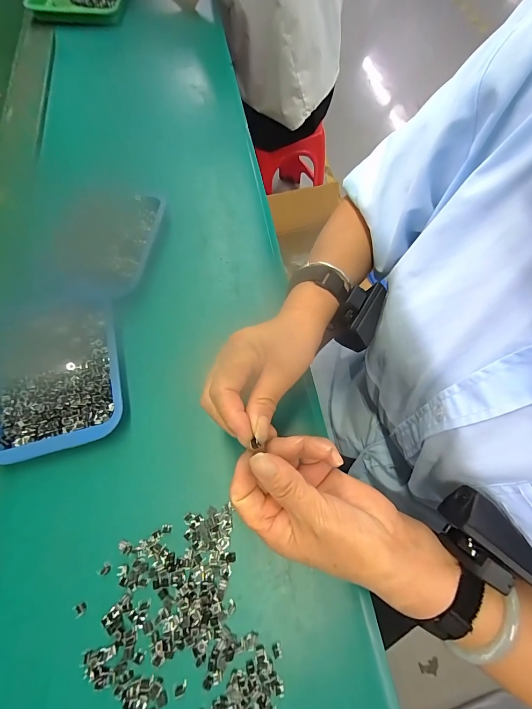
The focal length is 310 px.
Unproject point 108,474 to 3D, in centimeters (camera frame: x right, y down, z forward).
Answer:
(-14.3, 11.0, 29.7)

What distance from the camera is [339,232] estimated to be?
12.76 inches

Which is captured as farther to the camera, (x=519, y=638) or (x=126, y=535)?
(x=126, y=535)

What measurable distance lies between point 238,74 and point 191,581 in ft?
3.591

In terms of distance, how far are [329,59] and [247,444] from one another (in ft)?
3.289

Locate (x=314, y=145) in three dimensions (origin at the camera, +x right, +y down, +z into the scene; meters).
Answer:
(0.169, -0.716, 1.052)

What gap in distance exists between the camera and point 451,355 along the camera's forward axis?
22.7cm

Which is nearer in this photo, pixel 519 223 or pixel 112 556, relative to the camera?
pixel 519 223

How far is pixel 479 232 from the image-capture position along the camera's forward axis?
198 millimetres

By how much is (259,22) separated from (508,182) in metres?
0.766

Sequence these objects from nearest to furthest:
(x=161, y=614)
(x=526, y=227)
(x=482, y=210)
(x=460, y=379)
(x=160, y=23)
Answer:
(x=526, y=227) < (x=482, y=210) < (x=460, y=379) < (x=161, y=614) < (x=160, y=23)

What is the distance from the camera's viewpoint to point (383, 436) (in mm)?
371

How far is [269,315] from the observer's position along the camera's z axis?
36.1cm

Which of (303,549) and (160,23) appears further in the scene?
(160,23)

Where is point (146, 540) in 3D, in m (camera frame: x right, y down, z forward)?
(-0.097, 0.152, 0.266)

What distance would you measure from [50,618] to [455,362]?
36.8 cm

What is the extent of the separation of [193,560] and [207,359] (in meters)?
0.192

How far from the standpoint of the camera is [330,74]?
80.7cm

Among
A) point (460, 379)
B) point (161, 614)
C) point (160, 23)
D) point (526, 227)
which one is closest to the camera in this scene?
point (526, 227)

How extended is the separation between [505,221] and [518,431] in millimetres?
124

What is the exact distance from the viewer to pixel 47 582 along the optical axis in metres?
0.266

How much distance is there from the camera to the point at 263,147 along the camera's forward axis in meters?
1.008

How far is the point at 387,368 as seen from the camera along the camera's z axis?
300mm
